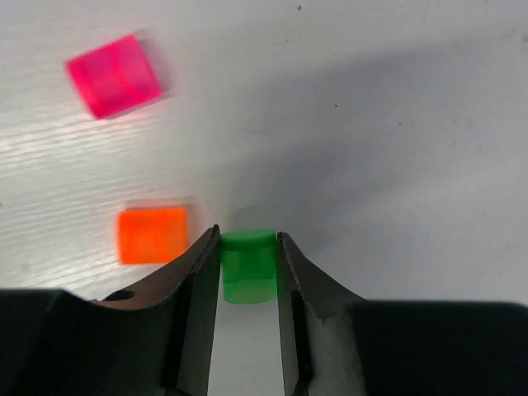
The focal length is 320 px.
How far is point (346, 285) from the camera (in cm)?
18.8
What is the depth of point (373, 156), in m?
0.173
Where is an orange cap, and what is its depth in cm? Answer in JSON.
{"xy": [151, 234], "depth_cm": 15.1}
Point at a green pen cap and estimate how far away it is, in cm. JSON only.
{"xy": [248, 252], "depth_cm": 13.8}
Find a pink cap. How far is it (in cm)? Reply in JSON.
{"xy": [114, 78], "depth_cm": 13.2}
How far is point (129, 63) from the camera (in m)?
0.131
